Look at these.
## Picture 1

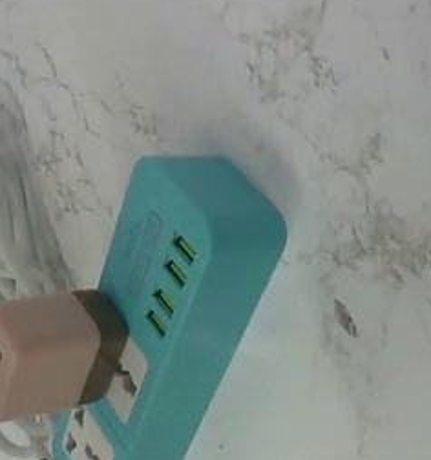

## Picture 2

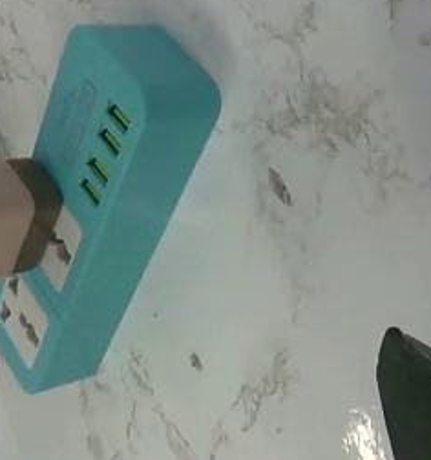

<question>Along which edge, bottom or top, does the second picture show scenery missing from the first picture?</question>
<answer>Bottom.</answer>
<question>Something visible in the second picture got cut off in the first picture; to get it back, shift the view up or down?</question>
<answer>Down.</answer>
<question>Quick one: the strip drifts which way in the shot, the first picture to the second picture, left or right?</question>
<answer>Left.</answer>
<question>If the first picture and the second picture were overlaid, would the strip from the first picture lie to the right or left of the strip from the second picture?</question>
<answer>Right.</answer>
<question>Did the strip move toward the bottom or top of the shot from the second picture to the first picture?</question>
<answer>Bottom.</answer>
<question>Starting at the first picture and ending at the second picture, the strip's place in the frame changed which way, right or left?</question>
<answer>Left.</answer>
